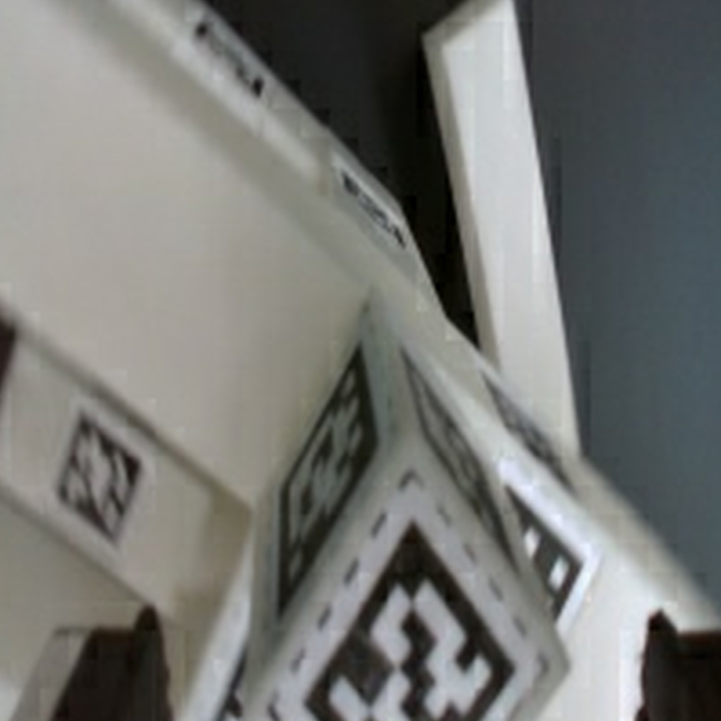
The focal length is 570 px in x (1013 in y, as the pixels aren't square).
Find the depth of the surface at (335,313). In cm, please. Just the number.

9.7

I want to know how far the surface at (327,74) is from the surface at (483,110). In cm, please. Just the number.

5.3

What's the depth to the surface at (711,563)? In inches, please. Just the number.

9.3

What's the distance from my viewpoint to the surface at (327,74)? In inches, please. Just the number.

7.3

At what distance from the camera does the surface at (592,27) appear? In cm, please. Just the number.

18.9

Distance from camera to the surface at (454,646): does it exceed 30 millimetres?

Yes

